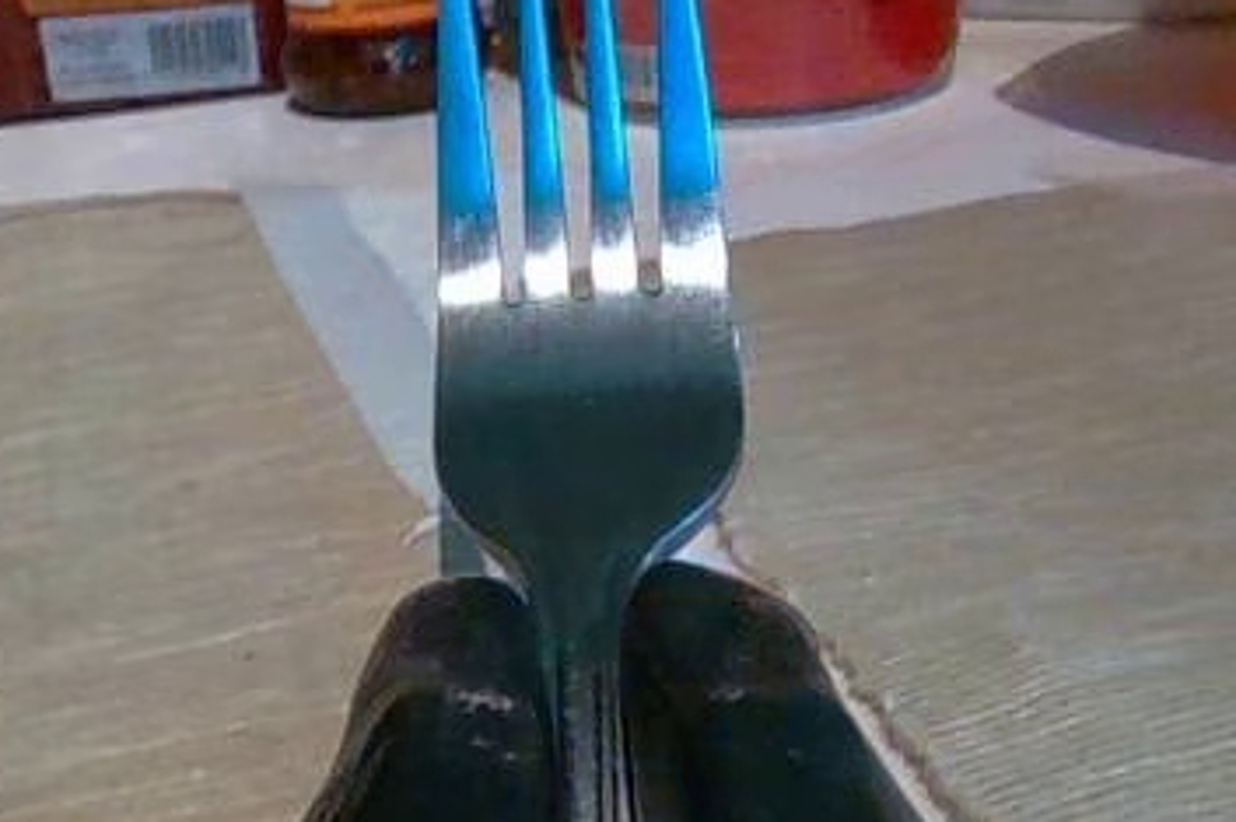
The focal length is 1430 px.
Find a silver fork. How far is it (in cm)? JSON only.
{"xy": [586, 365], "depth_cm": 12.1}
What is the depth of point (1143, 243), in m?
0.254
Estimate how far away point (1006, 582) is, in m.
0.165
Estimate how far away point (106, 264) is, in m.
0.299
